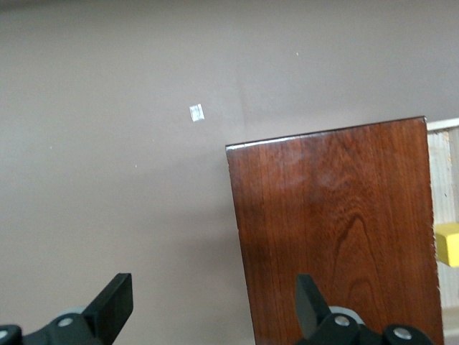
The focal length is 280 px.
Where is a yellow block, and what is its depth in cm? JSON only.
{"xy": [447, 233], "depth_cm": 41.7}
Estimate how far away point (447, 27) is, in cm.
52.6
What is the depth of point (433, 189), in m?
0.445
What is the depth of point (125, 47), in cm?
54.5
